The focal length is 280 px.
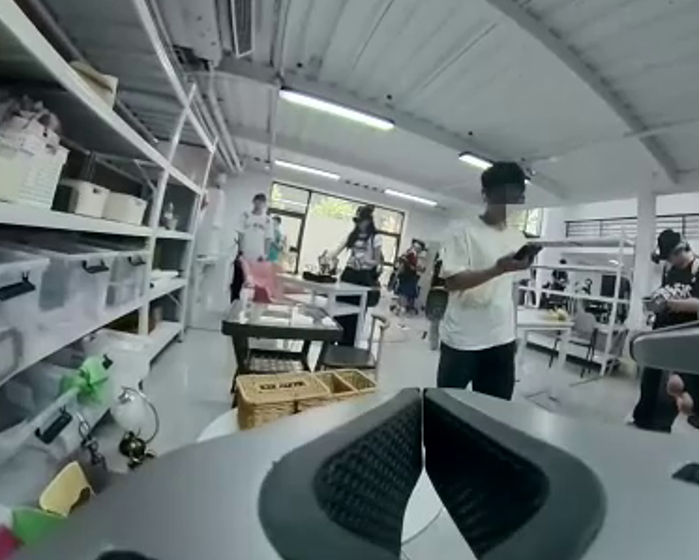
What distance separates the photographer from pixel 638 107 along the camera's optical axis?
149.5 cm

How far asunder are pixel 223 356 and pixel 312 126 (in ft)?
10.850

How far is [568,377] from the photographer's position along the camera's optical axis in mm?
2694

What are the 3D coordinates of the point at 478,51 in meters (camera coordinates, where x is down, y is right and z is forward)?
(-1.914, 0.977, 1.751)

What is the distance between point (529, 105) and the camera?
2.192 metres

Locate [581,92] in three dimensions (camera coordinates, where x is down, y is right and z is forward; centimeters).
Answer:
(-172.8, 203.3, 168.8)

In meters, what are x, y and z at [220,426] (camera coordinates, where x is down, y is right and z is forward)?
(0.306, -0.281, 0.574)

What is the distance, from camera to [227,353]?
2.706 m

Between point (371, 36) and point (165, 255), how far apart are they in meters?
2.671

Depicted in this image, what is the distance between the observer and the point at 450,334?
1.250 meters

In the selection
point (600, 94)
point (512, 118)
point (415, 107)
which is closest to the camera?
point (600, 94)

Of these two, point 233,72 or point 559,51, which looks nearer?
point 559,51

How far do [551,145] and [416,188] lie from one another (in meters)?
2.508

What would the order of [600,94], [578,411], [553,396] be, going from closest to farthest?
1. [600,94]
2. [578,411]
3. [553,396]

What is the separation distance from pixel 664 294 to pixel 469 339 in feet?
5.083

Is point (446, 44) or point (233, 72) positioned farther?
point (233, 72)

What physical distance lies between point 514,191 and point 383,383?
2001 millimetres

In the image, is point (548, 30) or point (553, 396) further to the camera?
point (553, 396)

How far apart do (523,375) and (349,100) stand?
3.772 metres

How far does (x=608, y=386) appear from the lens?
2338mm

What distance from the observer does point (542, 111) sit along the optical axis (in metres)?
2.185

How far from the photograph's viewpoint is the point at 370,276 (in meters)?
3.023

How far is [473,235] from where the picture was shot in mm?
1164
